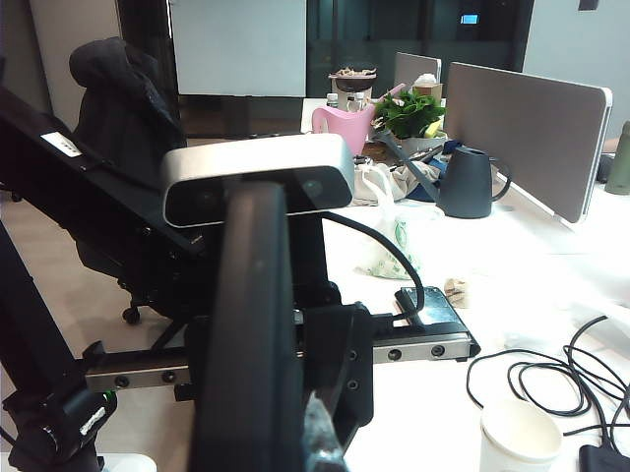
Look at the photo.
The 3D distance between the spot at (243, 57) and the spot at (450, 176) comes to 3.13 m.
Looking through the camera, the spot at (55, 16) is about 4.36 m away.
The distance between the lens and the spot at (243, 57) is 3.84 m.
